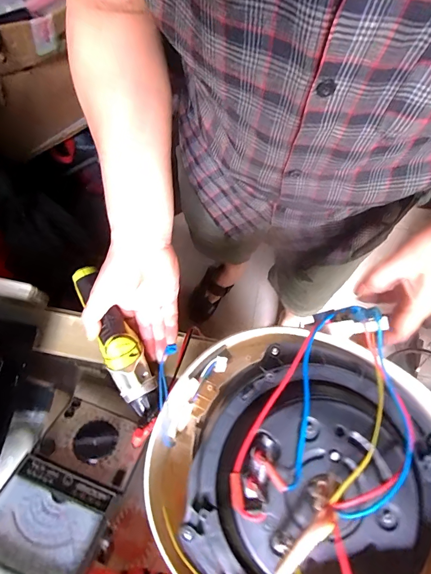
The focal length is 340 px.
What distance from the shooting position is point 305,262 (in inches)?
23.21

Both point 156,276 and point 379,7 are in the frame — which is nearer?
point 379,7

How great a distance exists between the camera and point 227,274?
1348mm

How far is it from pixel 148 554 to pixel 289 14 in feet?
1.946

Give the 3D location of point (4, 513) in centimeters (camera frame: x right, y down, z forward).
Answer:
(-19.8, 21.3, 31.9)

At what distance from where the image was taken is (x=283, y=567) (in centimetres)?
22.6

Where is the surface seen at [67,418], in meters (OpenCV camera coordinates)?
(-0.173, 0.154, 0.399)

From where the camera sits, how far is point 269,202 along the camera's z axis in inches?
17.57

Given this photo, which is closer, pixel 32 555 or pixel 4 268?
pixel 32 555

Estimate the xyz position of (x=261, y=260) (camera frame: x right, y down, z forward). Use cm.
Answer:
(18.5, -10.6, 136.4)

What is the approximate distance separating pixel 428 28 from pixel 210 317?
3.852 feet

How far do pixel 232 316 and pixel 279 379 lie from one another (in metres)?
1.035

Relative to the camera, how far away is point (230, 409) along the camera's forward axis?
288 millimetres

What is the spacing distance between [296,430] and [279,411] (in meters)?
0.019

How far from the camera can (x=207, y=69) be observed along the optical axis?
0.275 meters

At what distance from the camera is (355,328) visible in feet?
0.971

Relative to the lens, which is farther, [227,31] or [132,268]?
[132,268]

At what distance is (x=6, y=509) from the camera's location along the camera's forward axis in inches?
12.64

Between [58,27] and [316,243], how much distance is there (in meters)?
0.645

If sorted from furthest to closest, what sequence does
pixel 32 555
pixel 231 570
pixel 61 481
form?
pixel 61 481, pixel 32 555, pixel 231 570

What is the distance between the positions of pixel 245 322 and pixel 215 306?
0.437 feet

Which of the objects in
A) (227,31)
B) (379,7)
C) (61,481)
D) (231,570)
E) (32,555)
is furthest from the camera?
(61,481)

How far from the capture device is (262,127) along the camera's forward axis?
0.297 metres
